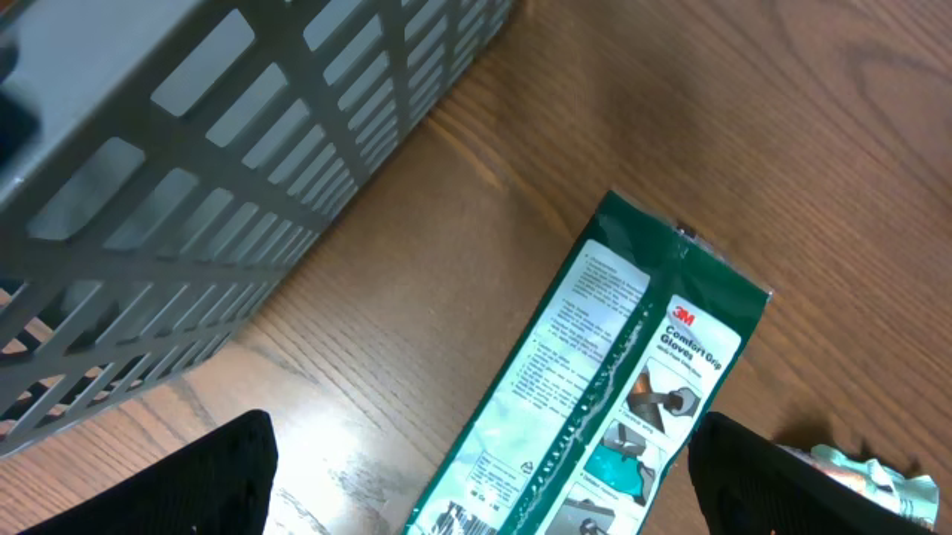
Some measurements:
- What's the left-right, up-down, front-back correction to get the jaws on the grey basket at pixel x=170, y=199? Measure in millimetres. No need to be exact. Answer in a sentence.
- Relative to the gripper's fingertips, the grey basket at pixel x=170, y=199 is positioned 80 millimetres left, 33 millimetres up and 50 millimetres forward.
